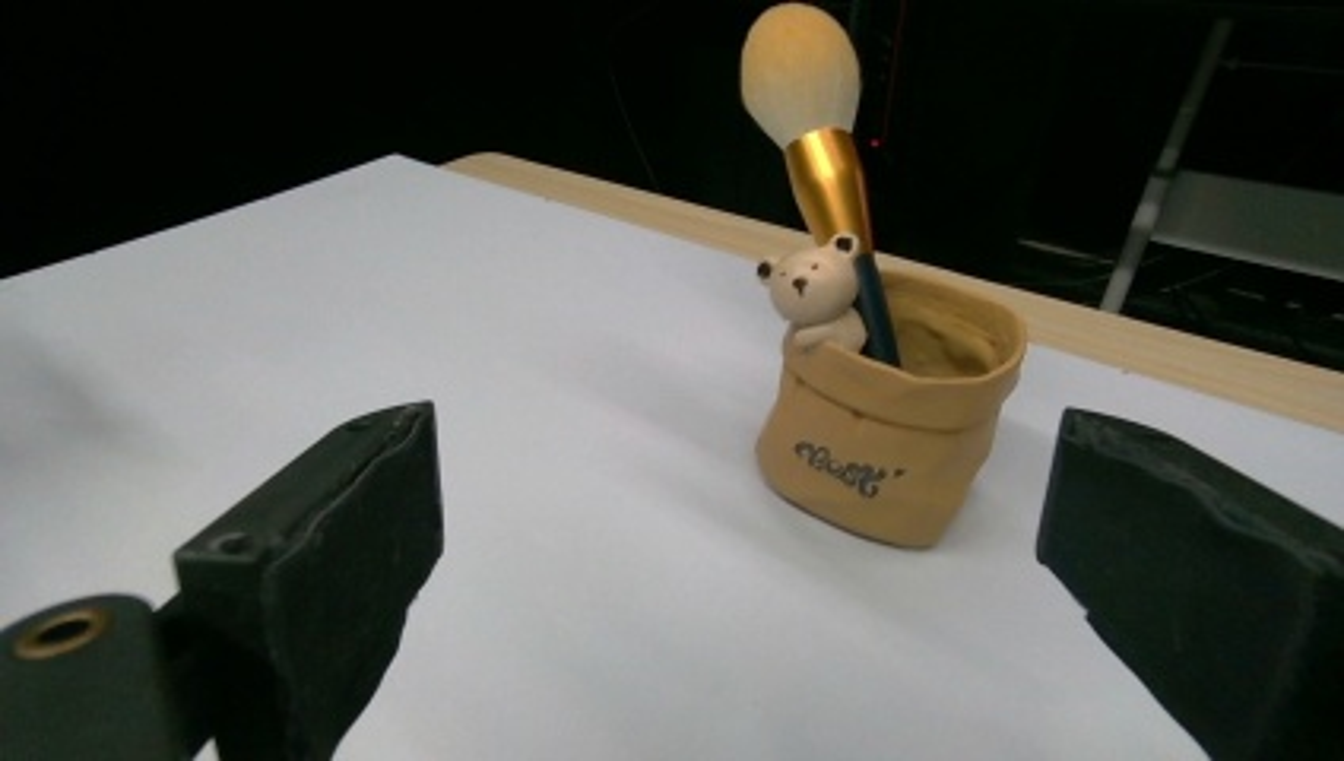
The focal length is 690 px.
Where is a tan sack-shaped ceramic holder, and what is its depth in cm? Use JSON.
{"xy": [876, 442], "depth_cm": 22.3}
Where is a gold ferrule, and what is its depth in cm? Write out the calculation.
Pixel: (822, 163)
Opposite edges: (795, 201), (863, 184)
Apparent size = √((863 - 795)² + (201 - 184)²) = 70 px
Real size ≈ 2.4 cm
Depth = focal length × real size / apparent size = 690 × 2.4 / 70 = 23.7 cm
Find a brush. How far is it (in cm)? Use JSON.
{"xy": [800, 58], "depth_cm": 23.7}
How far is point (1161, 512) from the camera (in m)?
0.072
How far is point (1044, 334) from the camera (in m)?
0.400
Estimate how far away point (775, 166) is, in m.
1.430
